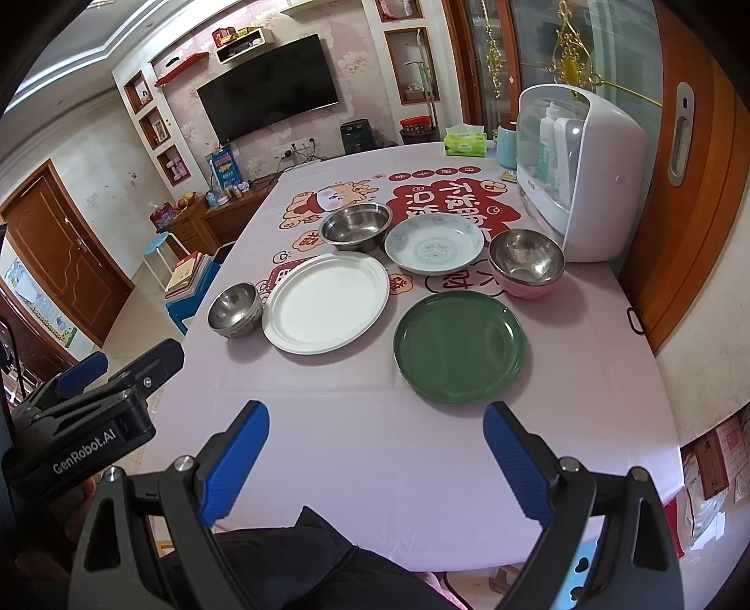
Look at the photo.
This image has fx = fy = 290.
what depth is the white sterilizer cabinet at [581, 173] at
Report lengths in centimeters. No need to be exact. Looks like 27 centimeters.
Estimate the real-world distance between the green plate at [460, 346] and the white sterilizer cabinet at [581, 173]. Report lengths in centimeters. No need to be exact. Just about 30 centimeters.
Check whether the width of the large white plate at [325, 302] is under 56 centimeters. yes
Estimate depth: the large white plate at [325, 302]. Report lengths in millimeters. Around 483 millimeters.
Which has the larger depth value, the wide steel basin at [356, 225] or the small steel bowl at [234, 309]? I think the wide steel basin.
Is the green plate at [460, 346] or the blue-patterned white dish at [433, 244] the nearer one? Going with the green plate.
